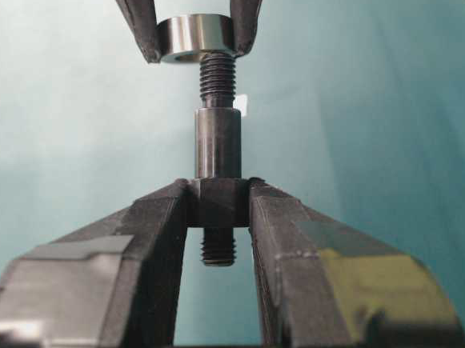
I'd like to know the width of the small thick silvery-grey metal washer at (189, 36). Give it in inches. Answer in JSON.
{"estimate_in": 0.6}
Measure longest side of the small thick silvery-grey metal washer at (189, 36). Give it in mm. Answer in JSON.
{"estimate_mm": 22}
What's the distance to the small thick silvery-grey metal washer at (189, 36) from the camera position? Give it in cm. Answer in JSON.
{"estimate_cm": 15.6}
